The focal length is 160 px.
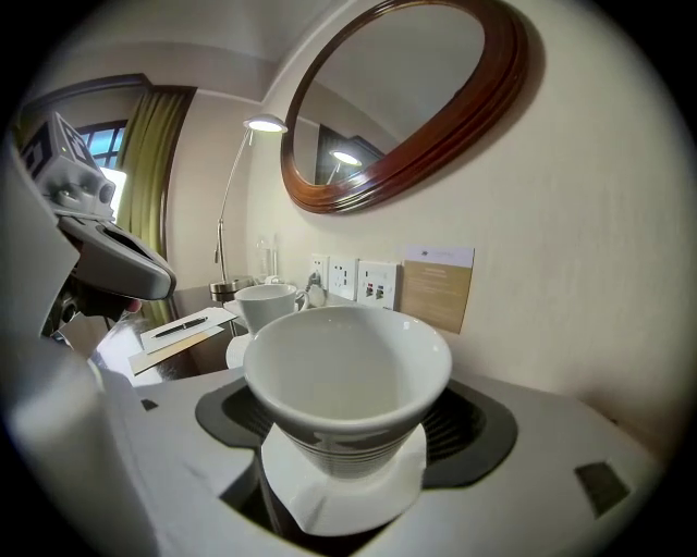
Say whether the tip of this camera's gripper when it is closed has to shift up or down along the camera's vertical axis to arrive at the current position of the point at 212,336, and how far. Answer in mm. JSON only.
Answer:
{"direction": "down", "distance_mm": 53}

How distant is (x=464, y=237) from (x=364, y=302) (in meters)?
0.205

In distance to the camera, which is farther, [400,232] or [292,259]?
[292,259]

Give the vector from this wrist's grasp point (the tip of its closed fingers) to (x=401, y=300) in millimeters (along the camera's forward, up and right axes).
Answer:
(157, 21, 91)

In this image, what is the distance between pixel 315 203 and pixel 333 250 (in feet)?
0.412

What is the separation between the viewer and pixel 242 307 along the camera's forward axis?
0.573 ft

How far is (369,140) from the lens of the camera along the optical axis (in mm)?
252

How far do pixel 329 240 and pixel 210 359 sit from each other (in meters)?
0.338

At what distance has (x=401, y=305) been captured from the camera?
0.868 ft

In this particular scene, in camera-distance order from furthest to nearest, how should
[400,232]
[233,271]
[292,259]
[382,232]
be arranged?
1. [233,271]
2. [292,259]
3. [382,232]
4. [400,232]

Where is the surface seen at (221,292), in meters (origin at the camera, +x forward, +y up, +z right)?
(0.505, -0.039, -0.468)

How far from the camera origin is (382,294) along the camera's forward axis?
284 mm

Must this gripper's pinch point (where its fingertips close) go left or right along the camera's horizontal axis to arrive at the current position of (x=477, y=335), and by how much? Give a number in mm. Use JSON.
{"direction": "right", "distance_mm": 175}

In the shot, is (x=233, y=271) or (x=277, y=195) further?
(x=233, y=271)

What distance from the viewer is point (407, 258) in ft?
0.817

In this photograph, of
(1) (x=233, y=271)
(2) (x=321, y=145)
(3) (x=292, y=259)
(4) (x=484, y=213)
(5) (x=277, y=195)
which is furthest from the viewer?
(1) (x=233, y=271)

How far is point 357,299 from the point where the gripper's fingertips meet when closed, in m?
0.224

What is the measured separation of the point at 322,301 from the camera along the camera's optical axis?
433mm

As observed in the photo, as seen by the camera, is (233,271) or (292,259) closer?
(292,259)

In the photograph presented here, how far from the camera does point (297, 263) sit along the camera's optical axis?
0.519m

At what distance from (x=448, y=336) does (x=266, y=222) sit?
2.834 feet

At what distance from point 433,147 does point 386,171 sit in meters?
0.082

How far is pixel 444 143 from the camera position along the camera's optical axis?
15.9 cm

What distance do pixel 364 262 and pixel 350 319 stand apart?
222 mm

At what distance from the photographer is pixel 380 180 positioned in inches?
9.44

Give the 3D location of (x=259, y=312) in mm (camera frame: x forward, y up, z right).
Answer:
(179, -37, -108)

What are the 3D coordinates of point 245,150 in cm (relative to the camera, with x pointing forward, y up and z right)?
(95.2, 102.7, -82.3)
